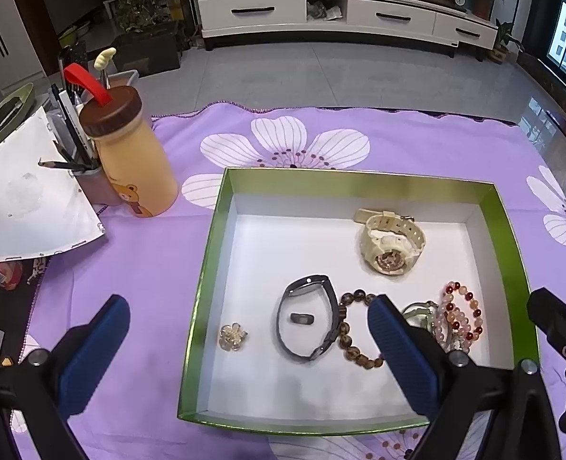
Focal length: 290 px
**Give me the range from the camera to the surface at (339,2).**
1318 millimetres

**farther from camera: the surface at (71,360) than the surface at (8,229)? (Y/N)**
N

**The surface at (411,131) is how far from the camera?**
394 millimetres

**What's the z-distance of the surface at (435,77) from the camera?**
1365 millimetres

